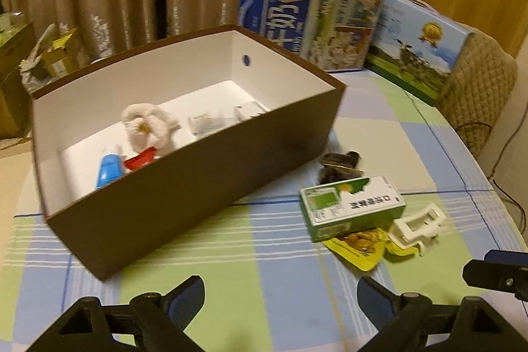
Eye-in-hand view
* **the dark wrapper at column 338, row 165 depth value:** 344 mm
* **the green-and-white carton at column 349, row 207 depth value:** 312 mm
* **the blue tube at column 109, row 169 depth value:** 310 mm
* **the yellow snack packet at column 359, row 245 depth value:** 302 mm
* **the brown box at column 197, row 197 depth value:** 278 mm
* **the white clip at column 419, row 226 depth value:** 333 mm
